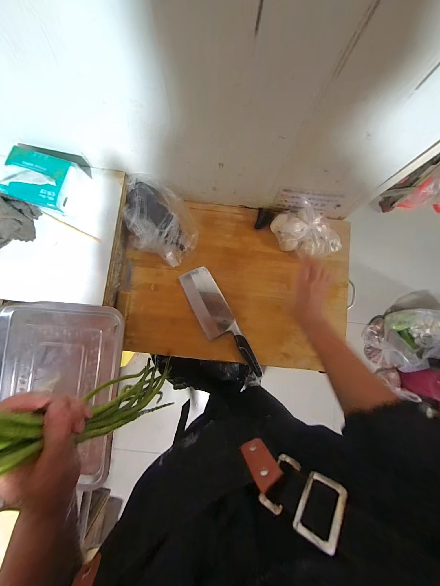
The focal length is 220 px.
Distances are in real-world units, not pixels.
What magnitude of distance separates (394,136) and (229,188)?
0.961 ft

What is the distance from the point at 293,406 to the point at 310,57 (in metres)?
1.210

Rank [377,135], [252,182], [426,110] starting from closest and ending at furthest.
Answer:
[426,110] → [377,135] → [252,182]

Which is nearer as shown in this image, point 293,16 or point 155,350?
point 293,16

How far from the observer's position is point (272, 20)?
0.243 meters

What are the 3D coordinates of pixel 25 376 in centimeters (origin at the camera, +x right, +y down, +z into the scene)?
(-39.0, 16.7, 44.8)

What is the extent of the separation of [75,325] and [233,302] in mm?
341

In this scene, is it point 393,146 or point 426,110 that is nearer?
point 426,110

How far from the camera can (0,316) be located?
0.446m

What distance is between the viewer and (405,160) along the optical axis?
37.4 cm

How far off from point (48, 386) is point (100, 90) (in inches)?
20.29

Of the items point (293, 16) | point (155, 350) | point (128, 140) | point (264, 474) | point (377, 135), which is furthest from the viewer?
point (155, 350)

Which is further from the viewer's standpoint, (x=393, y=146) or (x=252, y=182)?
(x=252, y=182)

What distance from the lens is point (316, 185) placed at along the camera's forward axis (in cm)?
46.3

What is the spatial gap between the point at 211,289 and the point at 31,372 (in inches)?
16.00

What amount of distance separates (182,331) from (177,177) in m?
0.340

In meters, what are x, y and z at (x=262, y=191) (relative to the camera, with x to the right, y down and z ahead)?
(0.097, -0.227, 0.503)

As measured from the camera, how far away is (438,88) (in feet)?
0.859

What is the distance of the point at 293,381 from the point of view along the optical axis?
112.9 centimetres

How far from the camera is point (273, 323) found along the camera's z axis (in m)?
0.539

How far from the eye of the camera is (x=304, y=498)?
178 mm

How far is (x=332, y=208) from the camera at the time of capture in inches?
21.44

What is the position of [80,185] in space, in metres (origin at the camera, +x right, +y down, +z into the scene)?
(-0.295, -0.228, 0.473)
